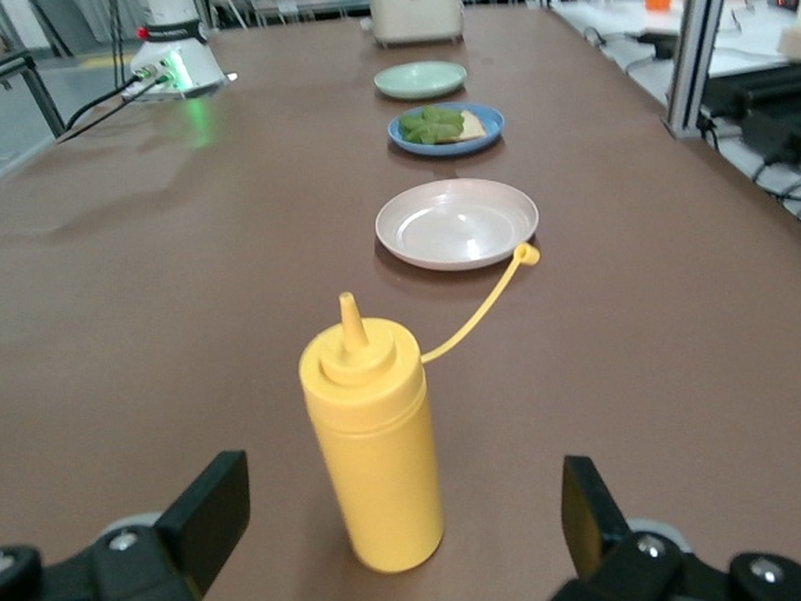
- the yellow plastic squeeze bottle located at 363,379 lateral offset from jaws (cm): left by 2.6
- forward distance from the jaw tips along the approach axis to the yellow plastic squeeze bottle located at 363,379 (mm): 85
